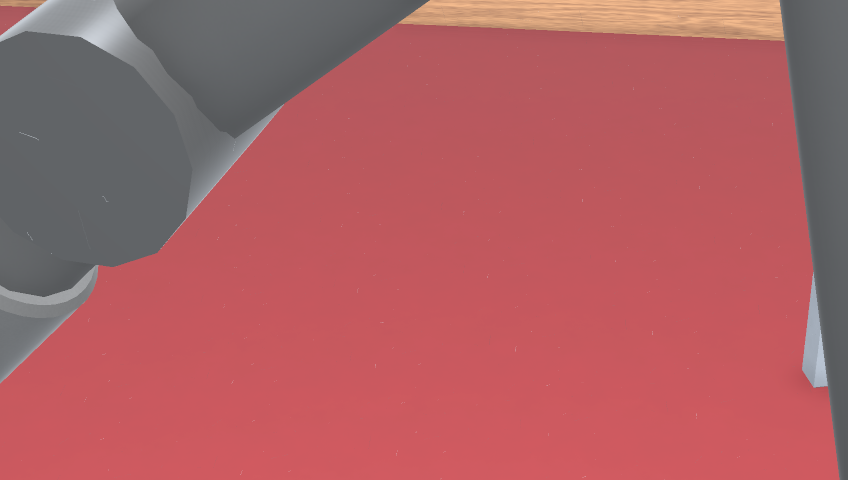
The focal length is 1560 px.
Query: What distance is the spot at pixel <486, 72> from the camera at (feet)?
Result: 10.1
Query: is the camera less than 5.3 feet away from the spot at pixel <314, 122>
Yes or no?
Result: no
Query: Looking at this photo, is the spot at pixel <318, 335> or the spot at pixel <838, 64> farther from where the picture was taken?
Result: spot at pixel <318, 335>
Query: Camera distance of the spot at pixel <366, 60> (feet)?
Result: 10.3
